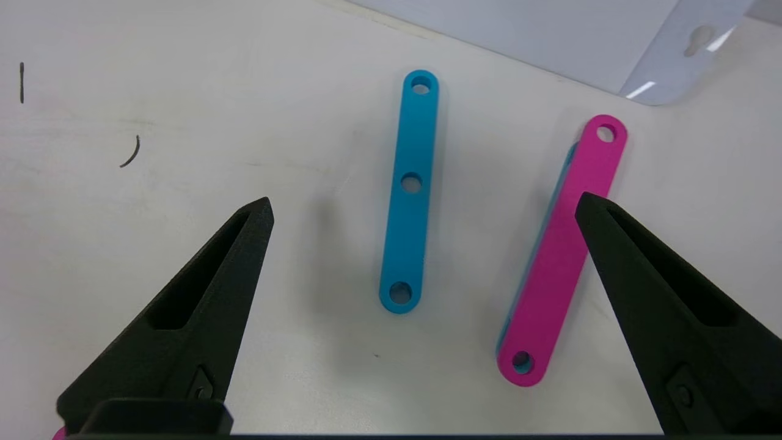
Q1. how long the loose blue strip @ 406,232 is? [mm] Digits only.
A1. 118

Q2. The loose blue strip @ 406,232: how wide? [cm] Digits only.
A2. 1.8

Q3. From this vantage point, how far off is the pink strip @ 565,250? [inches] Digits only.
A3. 6.8

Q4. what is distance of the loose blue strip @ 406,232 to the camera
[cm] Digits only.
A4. 17.7

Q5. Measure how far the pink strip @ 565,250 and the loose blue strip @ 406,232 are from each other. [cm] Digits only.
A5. 6.9

